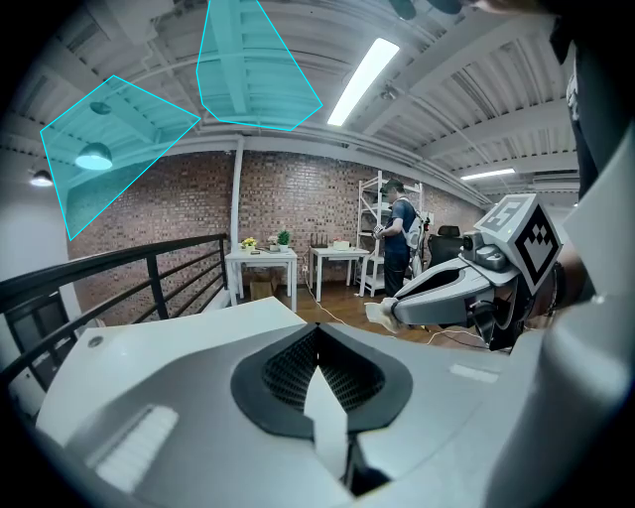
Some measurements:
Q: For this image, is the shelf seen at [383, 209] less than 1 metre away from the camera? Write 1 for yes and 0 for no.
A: 0
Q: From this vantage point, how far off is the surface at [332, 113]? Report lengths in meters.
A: ~1.35 metres
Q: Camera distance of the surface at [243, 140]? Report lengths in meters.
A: ~1.91 metres
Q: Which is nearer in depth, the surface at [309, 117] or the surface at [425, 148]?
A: the surface at [309, 117]
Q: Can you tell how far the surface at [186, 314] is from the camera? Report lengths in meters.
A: ~1.56 metres
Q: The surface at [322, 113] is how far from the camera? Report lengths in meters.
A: ~1.90 metres
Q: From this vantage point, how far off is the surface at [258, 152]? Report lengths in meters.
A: ~2.14 metres
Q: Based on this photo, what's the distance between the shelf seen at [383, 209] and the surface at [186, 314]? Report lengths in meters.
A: ~3.21 metres
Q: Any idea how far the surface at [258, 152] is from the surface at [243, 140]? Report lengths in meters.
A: ~0.31 metres
